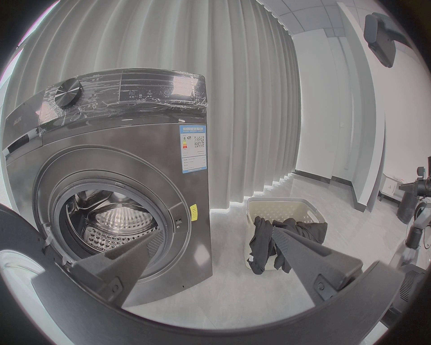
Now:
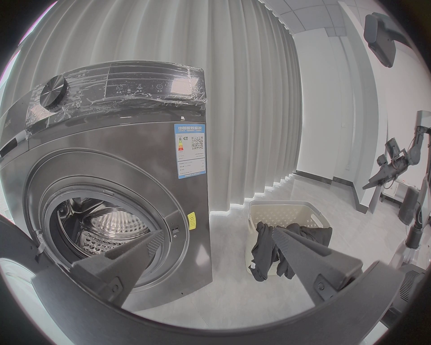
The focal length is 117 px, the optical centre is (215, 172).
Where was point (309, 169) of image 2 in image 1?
[308, 168]
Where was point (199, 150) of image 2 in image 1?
[200, 148]
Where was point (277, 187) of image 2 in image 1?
[276, 186]
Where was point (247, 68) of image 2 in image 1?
[246, 70]
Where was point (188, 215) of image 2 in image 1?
[190, 207]
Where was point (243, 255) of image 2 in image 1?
[242, 250]
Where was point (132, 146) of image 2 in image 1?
[142, 144]
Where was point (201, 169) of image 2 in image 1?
[202, 165]
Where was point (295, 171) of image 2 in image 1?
[294, 170]
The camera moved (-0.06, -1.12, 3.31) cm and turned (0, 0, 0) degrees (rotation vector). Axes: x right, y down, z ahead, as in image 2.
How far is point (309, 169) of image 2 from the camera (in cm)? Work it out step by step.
Same point in image 1: (308, 168)
Lens distortion: too large to triangulate
Depth ≈ 183.0 cm
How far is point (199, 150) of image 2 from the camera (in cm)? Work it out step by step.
Same point in image 1: (200, 148)
Lens distortion: small
Corrected for the turn = (200, 148) rotated by (0, 0, 0) degrees = (200, 148)
Shift in y = 148 − 150 = -2 px, too small to triangulate
Depth ≈ 24.5 cm
